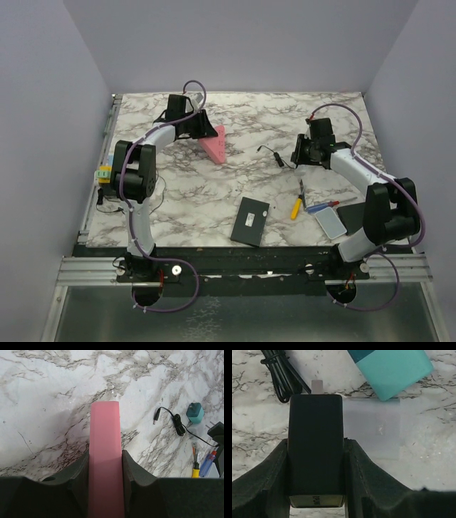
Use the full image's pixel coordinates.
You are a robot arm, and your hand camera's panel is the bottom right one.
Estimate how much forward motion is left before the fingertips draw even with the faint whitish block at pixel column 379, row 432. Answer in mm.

Estimated 27 mm.

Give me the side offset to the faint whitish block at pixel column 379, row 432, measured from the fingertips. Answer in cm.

Estimate: 3.8 cm to the right.

